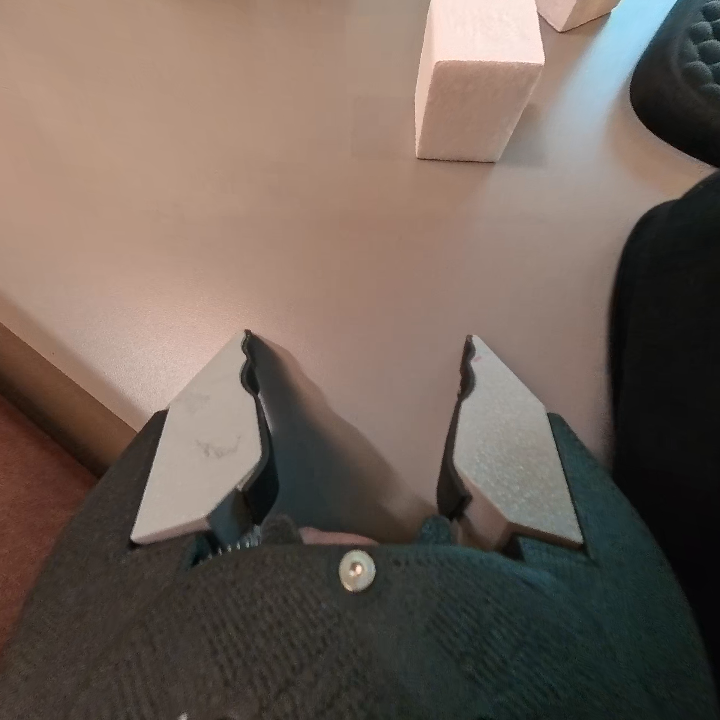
Determine whether the spot at (102, 626) is positioned farther from the camera than the spot at (654, 221). Answer in JSON. Answer: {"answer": false}
depth from camera for the spot at (89, 427)
Report lengths in mm. Answer in JSON. Answer: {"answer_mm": 147}
How far is the spot at (512, 351) from where the picture was taken? Report lengths in mm. Answer in JSON. Answer: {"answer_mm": 150}
Camera distance of the spot at (304, 249)? Report lengths in mm. Answer in JSON. Answer: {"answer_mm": 163}
Could you tell me how far apart the spot at (286, 390) and the spot at (102, 626) really are? Report lengths in mm. Answer in JSON. Answer: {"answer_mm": 101}
If I'm looking through this camera, how far away is the spot at (228, 369)? Report lengths in mm. Answer in JSON. Answer: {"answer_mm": 104}
What's the straight distance from the spot at (89, 427) over to the spot at (654, 221)? Report lengths in mm. Answer in JSON. Answer: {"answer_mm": 309}
